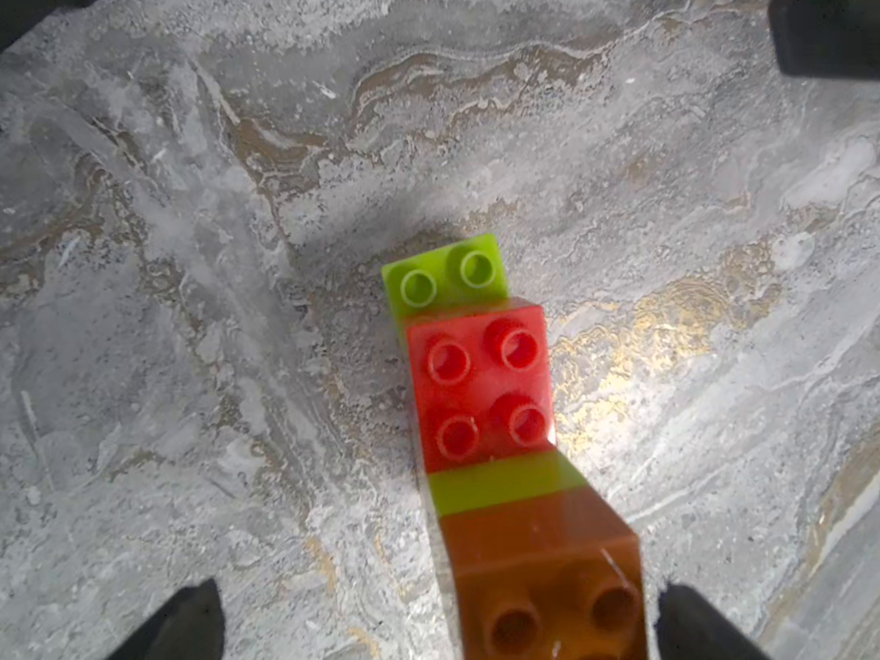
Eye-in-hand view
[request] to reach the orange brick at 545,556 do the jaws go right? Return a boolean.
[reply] True
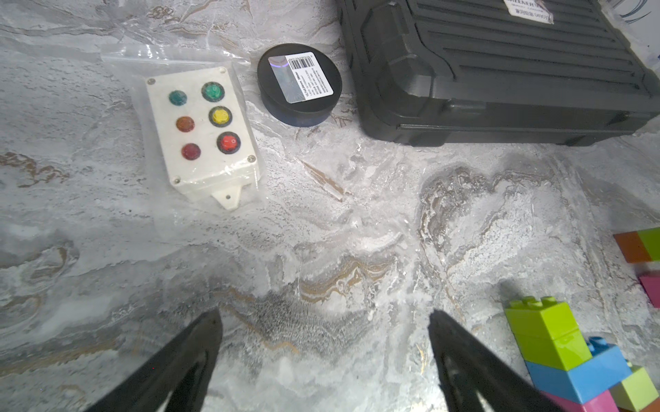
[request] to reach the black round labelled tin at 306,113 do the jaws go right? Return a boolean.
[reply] False
